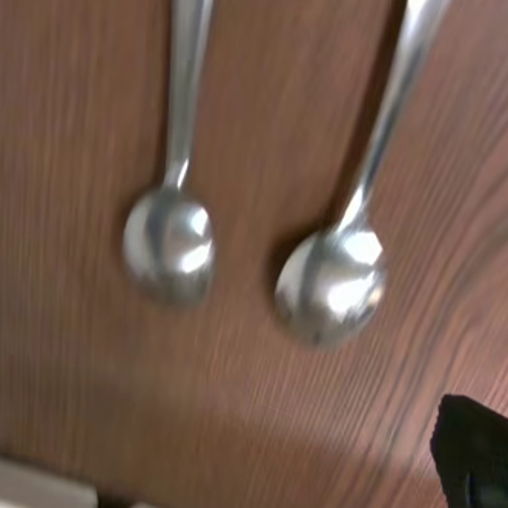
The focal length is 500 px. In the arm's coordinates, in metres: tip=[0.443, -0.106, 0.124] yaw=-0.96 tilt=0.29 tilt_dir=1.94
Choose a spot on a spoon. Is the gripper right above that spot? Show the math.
Spoon: at (333, 275)
Going straight down, the gripper lands at: (277, 213)
Error right in the picture ≈ 0.026 m
Error up in the picture ≈ -0.026 m
Picture right, in the arm's axes = (cos(yaw), sin(yaw)) = (cos(-0.96), sin(-0.96)) = (0.574, -0.819)
Picture up, in the arm's axes = (-sin(yaw), cos(yaw)) = (0.819, 0.574)
Move = error right × picture right + error up × picture up = 0.026 × (0.574, -0.819) + (-0.026) × (0.819, 0.574) = (-0.006, -0.036) m
Goal = tip + move = (0.443, -0.106) + (-0.006, -0.036) = (0.437, -0.142) m
Distance to move = √((-0.006)² + (-0.036)²) = 0.036 m
Lined up (within 0.02 m)? 0.036 ≥ 0.02, so no
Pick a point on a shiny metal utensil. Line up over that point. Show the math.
Shiny metal utensil: at (169, 246)
Going straight down, the gripper lands at: (277, 213)
Error right in the picture ≈ -0.047 m
Error up in the picture ≈ -0.018 m
Picture right, in the arm's axes = (cos(yaw), sin(yaw)) = (cos(-0.96), sin(-0.96)) = (0.574, -0.819)
Picture up, in the arm's axes = (-sin(yaw), cos(yaw)) = (0.819, 0.574)
Move = error right × picture right + error up × picture up = -0.047 × (0.574, -0.819) + (-0.018) × (0.819, 0.574) = (-0.042, 0.028) m
Goal = tip + move = (0.443, -0.106) + (-0.042, 0.028) = (0.401, -0.078) m
Distance to move = √((-0.042)² + 0.028²) = 0.050 m
Lined up already (within 0.02 m)? 0.050 ≥ 0.02, so no
